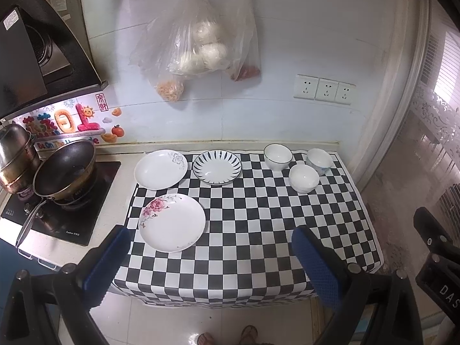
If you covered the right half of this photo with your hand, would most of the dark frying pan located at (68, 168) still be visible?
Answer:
Yes.
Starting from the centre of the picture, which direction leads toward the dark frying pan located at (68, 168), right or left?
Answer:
Left.
